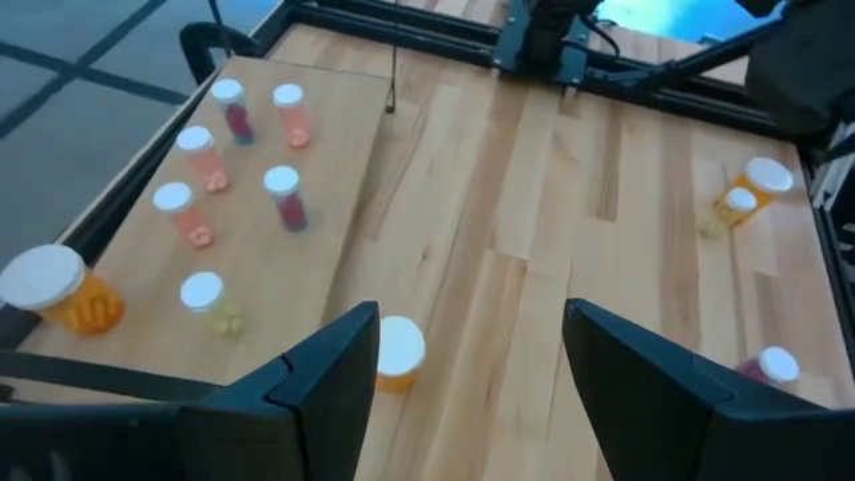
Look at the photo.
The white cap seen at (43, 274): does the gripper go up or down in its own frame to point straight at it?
It's down in the gripper's frame.
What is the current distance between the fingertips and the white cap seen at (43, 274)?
About 315 mm straight-line.
